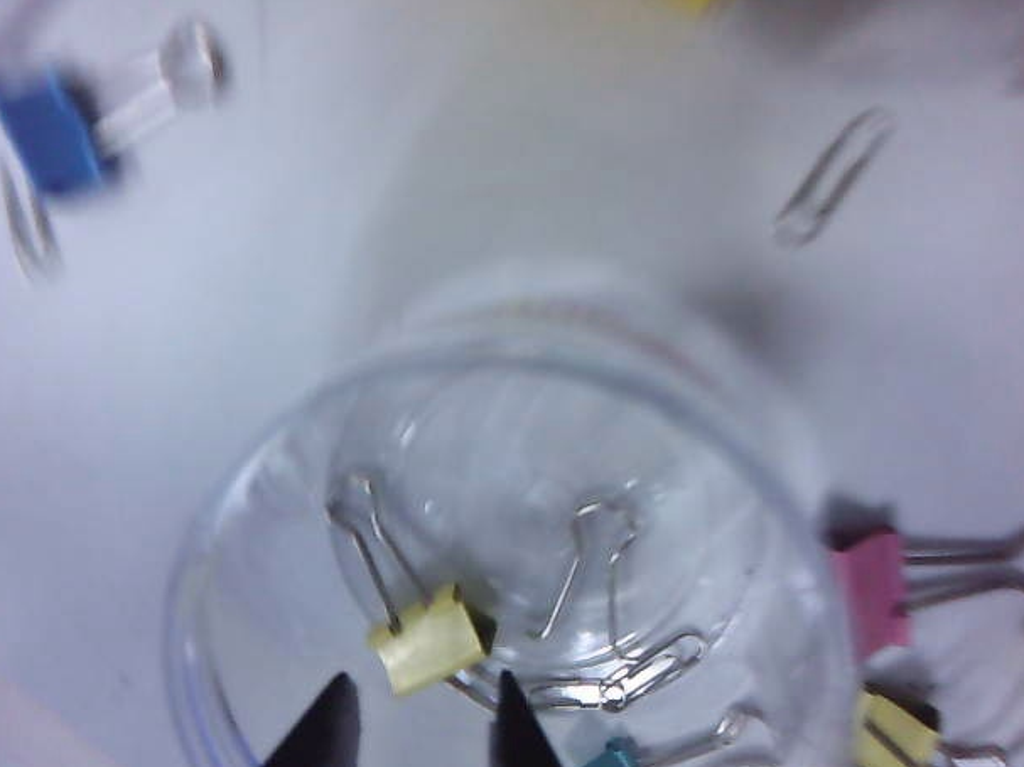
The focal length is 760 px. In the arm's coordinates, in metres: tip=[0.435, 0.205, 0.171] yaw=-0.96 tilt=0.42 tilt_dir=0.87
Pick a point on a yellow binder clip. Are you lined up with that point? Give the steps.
Yellow binder clip: pixel (437, 638)
Going straight down, the gripper lands at: (507, 499)
Offset right in the image ≈ -0.014 m
Offset up in the image ≈ -0.028 m
Image right, in the arm's axes = (cos(yaw), sin(yaw)) = (cos(-0.96), sin(-0.96)) = (0.574, -0.819)
Image up, in the arm's axes = (-sin(yaw), cos(yaw)) = (0.819, 0.574)
Move = offset right * image right + offset up * image up = -0.014 * (0.574, -0.819) + (-0.028) * (0.819, 0.574) = (-0.031, -0.005) m
New position = tip + move = (0.435, 0.205) + (-0.031, -0.005) = (0.404, 0.200) m
Distance to move = sqrt((-0.031)^2 + (-0.005)^2) = 0.031 m
Lined up (within 0.02 m)? 0.031 >= 0.02, so no
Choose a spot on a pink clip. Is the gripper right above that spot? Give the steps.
Pink clip: pixel (869, 567)
Going straight down, the gripper lands at: (507, 499)
Offset right in the image ≈ 0.076 m
Offset up in the image ≈ -0.008 m
Image right, in the arm's axes = (cos(yaw), sin(yaw)) = (cos(-0.96), sin(-0.96)) = (0.574, -0.819)
Image up, in the arm's axes = (-sin(yaw), cos(yaw)) = (0.819, 0.574)
Move = offset right * image right + offset up * image up = 0.076 * (0.574, -0.819) + (-0.008) * (0.819, 0.574) = (0.037, -0.067) m
New position = tip + move = (0.435, 0.205) + (0.037, -0.067) = (0.472, 0.138) m
Distance to move = sqrt(0.037^2 + (-0.067)^2) = 0.077 m
Lined up (within 0.02 m)? 0.077 >= 0.02, so no
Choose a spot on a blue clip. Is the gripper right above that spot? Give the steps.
Blue clip: pixel (41, 112)
Going straight down, the gripper lands at: (507, 499)
Offset right in the image ≈ -0.101 m
Offset up in the image ≈ 0.082 m
Image right, in the arm's axes = (cos(yaw), sin(yaw)) = (cos(-0.96), sin(-0.96)) = (0.574, -0.819)
Image up, in the arm's axes = (-sin(yaw), cos(yaw)) = (0.819, 0.574)
Move = offset right * image right + offset up * image up = -0.101 * (0.574, -0.819) + 0.082 * (0.819, 0.574) = (0.009, 0.130) m
New position = tip + move = (0.435, 0.205) + (0.009, 0.130) = (0.444, 0.335) m
Distance to move = sqrt(0.009^2 + 0.130^2) = 0.130 m
Lined up (within 0.02 m)? 0.130 >= 0.02, so no
